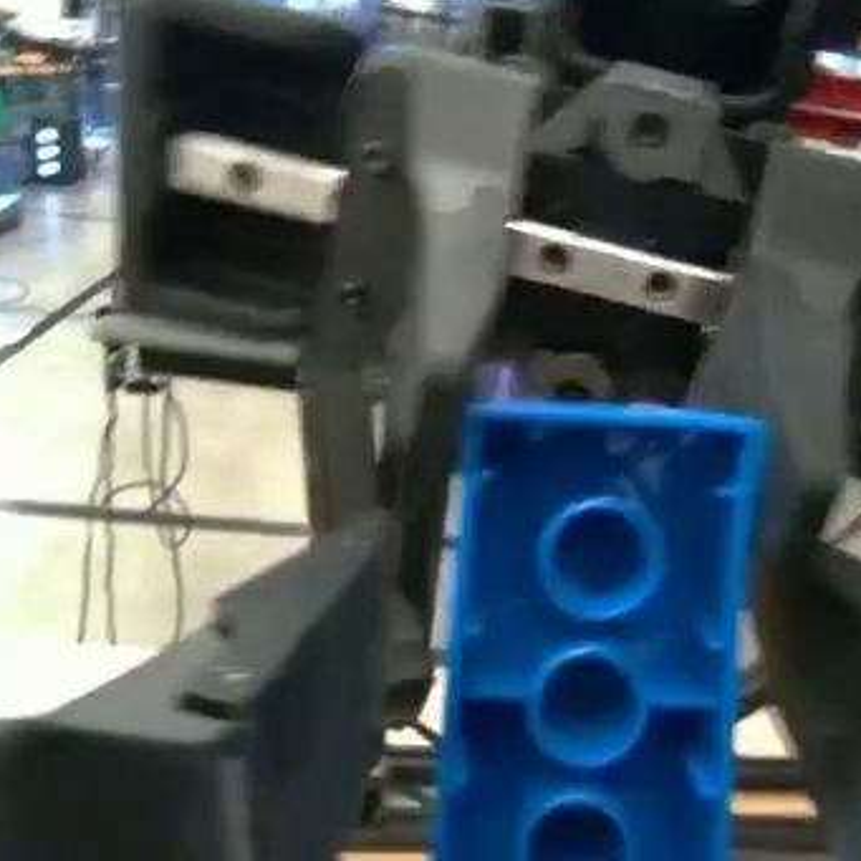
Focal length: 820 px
[request] TCP to the blue block at (612, 491), side/vertical/depth components?
[reply] right 0 cm, up 2 cm and back 2 cm
